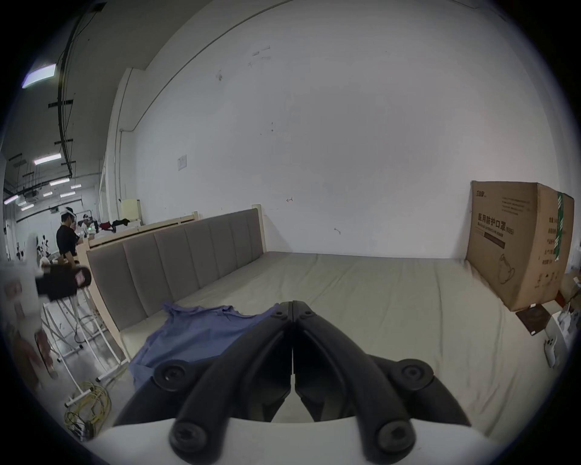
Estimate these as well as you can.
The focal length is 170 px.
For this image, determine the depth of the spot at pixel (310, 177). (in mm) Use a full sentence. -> From the viewpoint of this photo, the spot at pixel (310, 177) is 1111 mm away.
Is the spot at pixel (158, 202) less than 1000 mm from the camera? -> no
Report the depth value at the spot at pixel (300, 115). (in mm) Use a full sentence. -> Looking through the camera, the spot at pixel (300, 115) is about 1024 mm away.
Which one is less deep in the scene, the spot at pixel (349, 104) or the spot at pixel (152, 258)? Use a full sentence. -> Checking the spot at pixel (349, 104) against the spot at pixel (152, 258), the one with less depth is the spot at pixel (152, 258).
